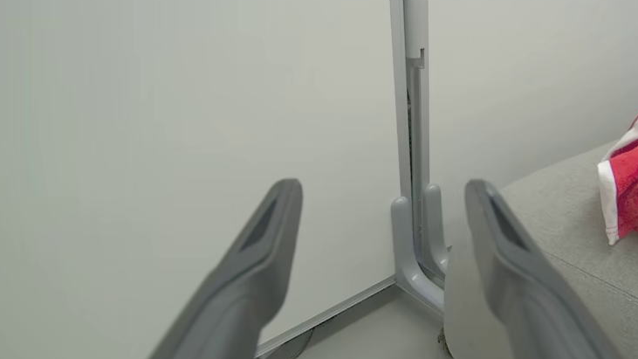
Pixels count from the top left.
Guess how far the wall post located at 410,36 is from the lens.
27.2 inches
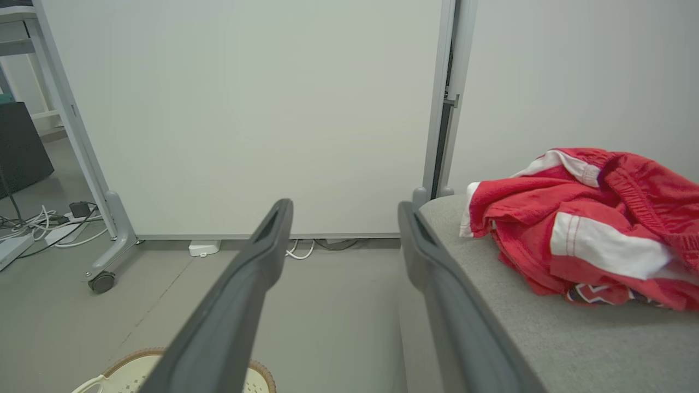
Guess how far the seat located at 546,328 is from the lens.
9.5 inches
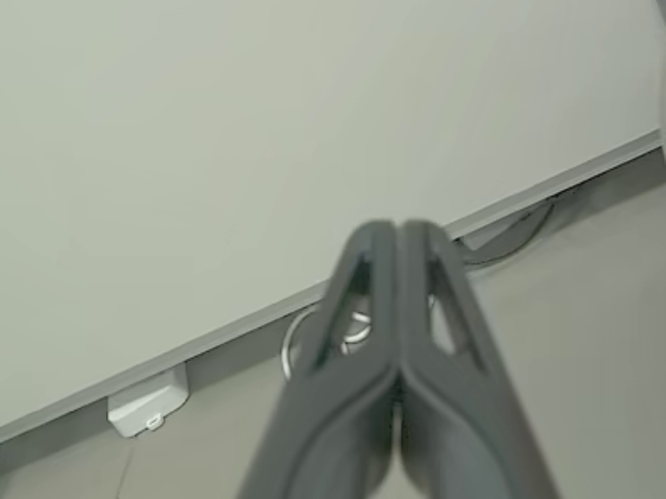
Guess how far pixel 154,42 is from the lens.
29.4 inches
